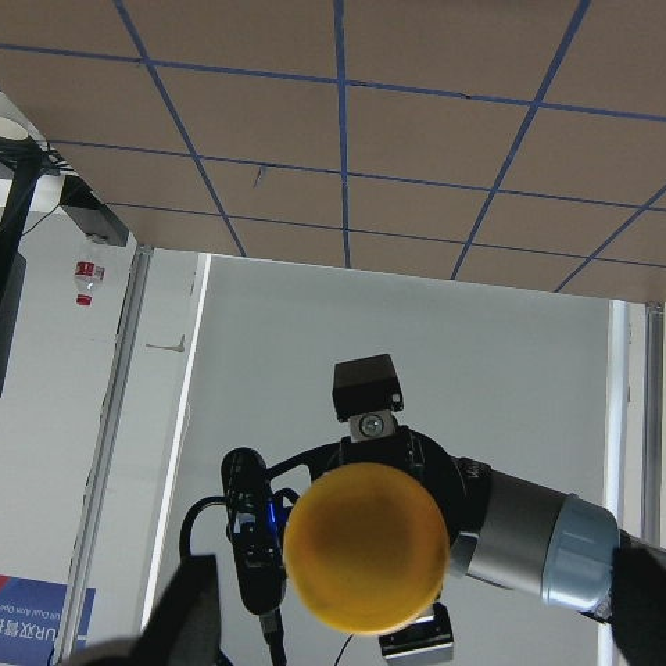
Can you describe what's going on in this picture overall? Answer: A robot arm with a camera-like device and cables attached reaches into view, with a yellow-orange object in front of it. A brown surface marked with a grid of blue lines fills the top of the picture, and pale wall panels stand behind the arm. The view seems to be upside down, with a clear bottle with a red cap at the left and part of a blue sign at the lower left.
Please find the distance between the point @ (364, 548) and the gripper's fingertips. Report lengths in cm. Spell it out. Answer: Eight centimetres.
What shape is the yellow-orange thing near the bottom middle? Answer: It looks round, like a ball or a dome.
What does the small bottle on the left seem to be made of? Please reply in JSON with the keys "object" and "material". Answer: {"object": "bottle", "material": "clear plastic"}
